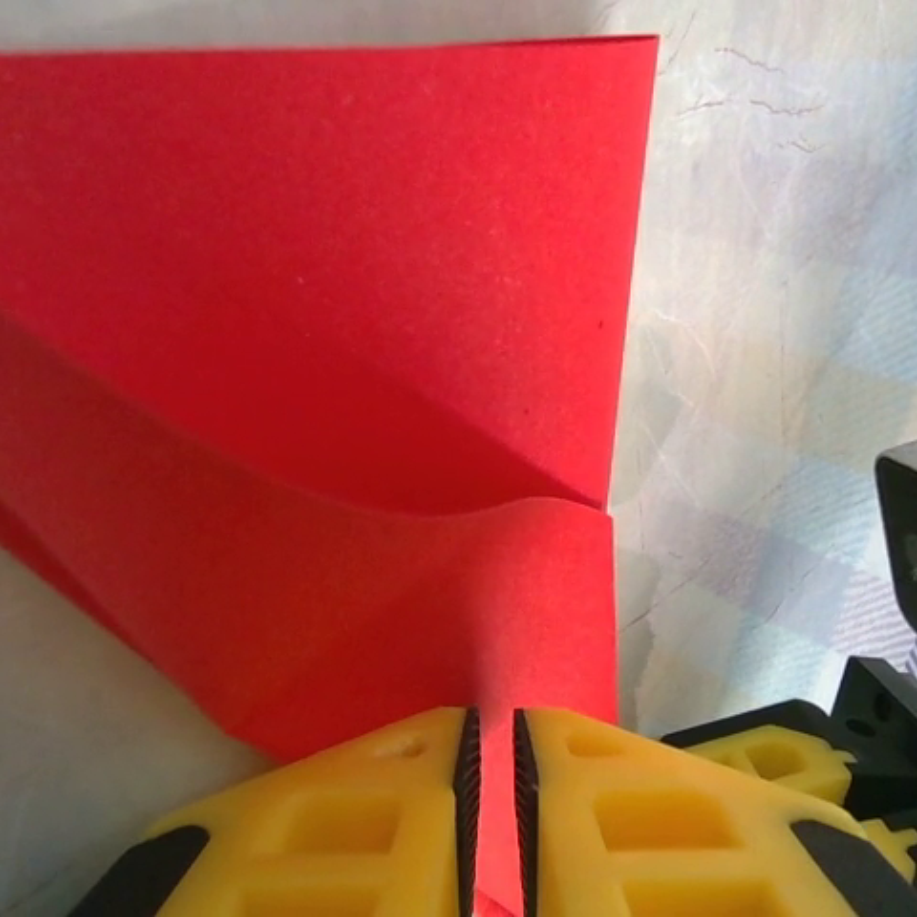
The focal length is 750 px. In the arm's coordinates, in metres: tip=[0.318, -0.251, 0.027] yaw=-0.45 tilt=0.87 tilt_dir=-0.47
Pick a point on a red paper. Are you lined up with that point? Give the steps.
Red paper: at (256, 342)
Going straight down, the gripper lands at: (468, 727)
Offset right in the image ≈ -0.020 m
Offset up in the image ≈ 0.055 m
Image right, in the arm's axes = (cos(yaw), sin(yaw)) = (cos(-0.45), sin(-0.45)) = (0.900, -0.435)
Image up, in the arm's axes = (-sin(yaw), cos(yaw)) = (0.435, 0.900)
Move = offset right * image right + offset up * image up = -0.020 * (0.900, -0.435) + 0.055 * (0.435, 0.900) = (0.006, 0.058) m
Goal = tip + move = (0.318, -0.251) + (0.006, 0.058) = (0.324, -0.193) m
Distance to move = sqrt(0.006^2 + 0.058^2) = 0.058 m
Lined up (within 0.02 m)? 0.058 >= 0.02, so no
